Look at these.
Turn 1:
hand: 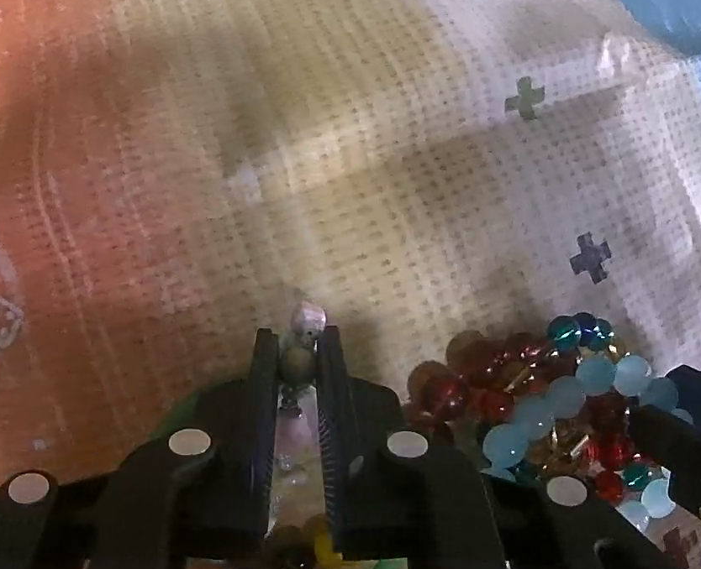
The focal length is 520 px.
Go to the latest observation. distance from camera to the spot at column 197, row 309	13.7 cm
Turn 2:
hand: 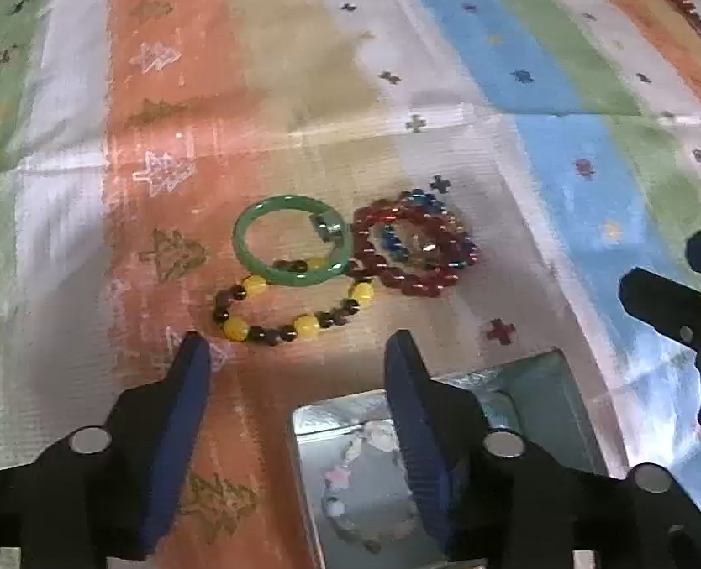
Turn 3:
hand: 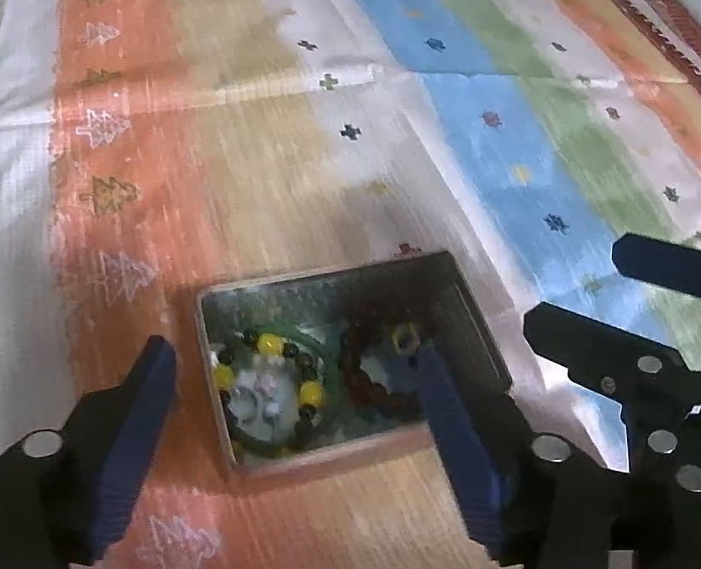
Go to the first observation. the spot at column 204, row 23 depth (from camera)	15.1 cm
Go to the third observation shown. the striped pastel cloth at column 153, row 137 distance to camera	35.6 cm
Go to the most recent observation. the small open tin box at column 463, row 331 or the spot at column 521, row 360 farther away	The spot at column 521, row 360
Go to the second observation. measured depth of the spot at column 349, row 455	26.6 cm
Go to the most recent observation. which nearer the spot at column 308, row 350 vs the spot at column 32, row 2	The spot at column 308, row 350
